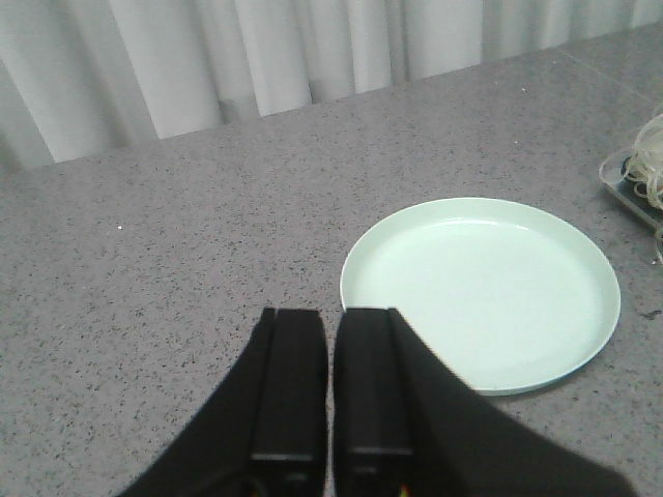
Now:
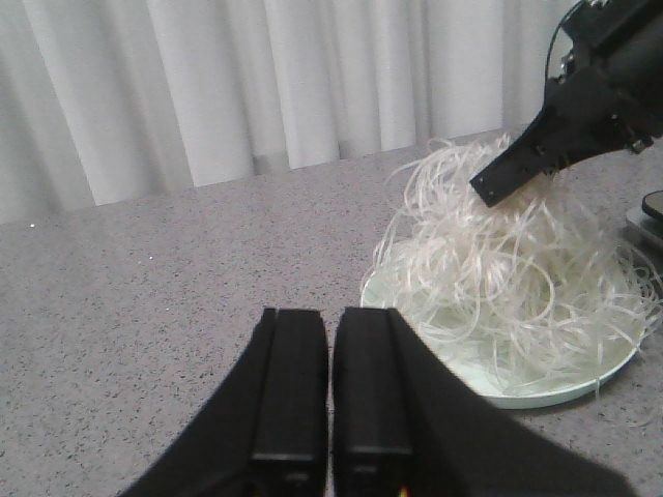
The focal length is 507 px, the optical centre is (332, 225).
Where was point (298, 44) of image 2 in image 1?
out of view
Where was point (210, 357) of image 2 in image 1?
[191, 343]
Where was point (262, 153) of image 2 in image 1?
[228, 97]
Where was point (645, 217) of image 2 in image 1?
[623, 182]
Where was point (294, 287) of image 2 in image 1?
[272, 261]
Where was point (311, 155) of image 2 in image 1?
[281, 101]
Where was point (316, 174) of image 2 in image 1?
[288, 123]
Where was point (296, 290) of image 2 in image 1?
[274, 265]
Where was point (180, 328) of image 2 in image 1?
[158, 310]
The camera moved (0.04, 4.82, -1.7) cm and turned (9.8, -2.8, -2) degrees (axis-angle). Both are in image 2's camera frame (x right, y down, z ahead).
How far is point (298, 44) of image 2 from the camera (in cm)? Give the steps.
In image 1: out of view, so can't triangulate
Depth ≈ 63.1 cm
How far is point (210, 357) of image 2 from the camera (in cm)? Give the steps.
In image 1: (191, 343)
Lens distortion: small
With the camera's turn undone = (191, 343) rotated by (-9.8, 2.8, 2) degrees = (205, 432)
Shift in y = 432 - 357 = 75 px
Pixels from centre = 432 - 225 = 207 px
Depth = (focal length * move down - pixels from centre * move ahead) / shift = (507 * 4.82 - 207 * (-1.7)) / 75 = (2443.74 - (-351.9)) / 75 = 2795.64 / 75 = 37.3 cm
